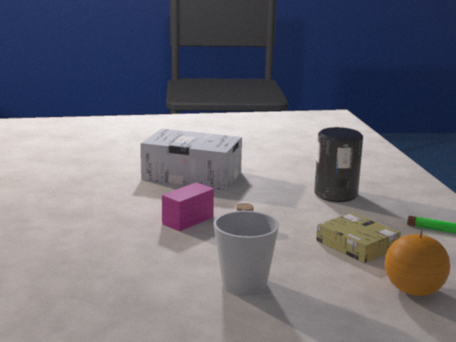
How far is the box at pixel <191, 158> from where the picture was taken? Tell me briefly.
The camera is 1197mm from the box at pixel <191, 158>.
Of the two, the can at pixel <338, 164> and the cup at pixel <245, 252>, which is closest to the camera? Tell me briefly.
Pretty sure it's the cup.
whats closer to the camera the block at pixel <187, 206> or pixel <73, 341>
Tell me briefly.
Closer: pixel <73, 341>
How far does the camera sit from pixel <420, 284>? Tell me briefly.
Approximately 840mm.
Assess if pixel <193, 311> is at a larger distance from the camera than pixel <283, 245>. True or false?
false
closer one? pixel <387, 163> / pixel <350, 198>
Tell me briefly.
Looks like pixel <350, 198>.
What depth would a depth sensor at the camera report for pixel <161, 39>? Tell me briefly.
Around 3569mm.
